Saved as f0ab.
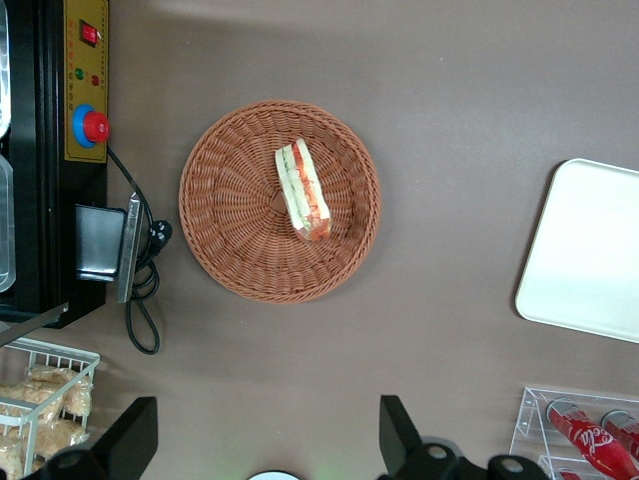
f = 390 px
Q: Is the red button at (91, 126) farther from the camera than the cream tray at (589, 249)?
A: No
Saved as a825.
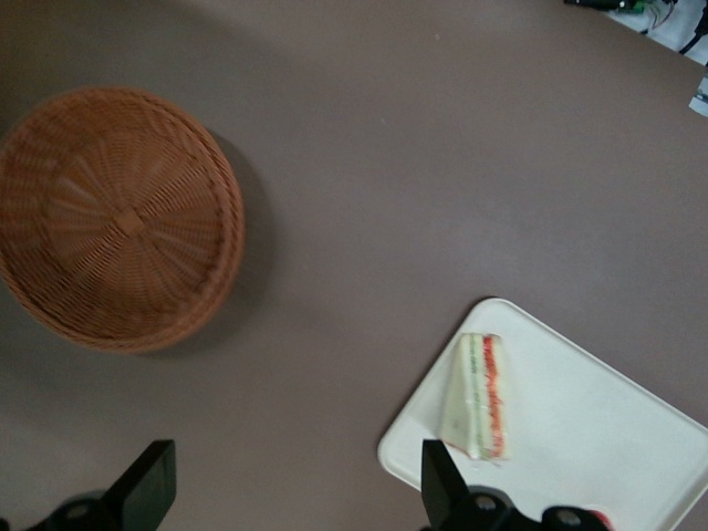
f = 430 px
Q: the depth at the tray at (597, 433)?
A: 538 mm
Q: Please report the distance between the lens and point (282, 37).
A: 498 mm
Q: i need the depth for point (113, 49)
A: 504 mm
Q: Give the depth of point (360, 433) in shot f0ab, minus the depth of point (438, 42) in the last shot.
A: 181 mm
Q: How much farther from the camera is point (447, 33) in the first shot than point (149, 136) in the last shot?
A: 77 mm
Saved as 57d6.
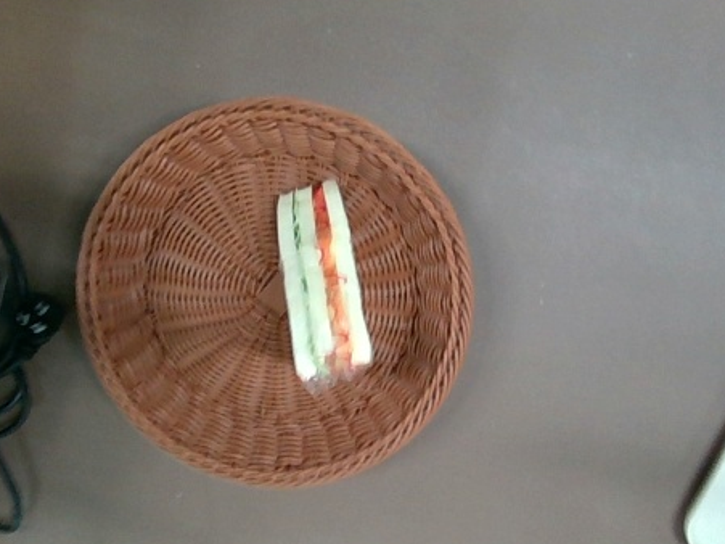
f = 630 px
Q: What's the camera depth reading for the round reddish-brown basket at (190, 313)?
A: 500 mm
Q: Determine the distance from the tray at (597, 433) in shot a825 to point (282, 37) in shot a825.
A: 619 mm
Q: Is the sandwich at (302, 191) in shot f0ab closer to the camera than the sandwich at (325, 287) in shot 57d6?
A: No
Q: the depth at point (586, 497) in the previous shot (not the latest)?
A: 548 mm
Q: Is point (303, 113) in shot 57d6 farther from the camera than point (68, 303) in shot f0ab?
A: No
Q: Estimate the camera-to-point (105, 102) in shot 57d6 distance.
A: 488 mm
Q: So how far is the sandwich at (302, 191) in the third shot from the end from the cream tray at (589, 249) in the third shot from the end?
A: 474 mm
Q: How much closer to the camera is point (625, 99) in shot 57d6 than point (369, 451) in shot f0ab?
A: 191 mm
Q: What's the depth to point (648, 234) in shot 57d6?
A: 507 mm
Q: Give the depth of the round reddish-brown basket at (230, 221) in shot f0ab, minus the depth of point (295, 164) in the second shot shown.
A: 92 mm
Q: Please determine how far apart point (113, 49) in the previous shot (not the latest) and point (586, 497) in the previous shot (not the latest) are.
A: 805 mm
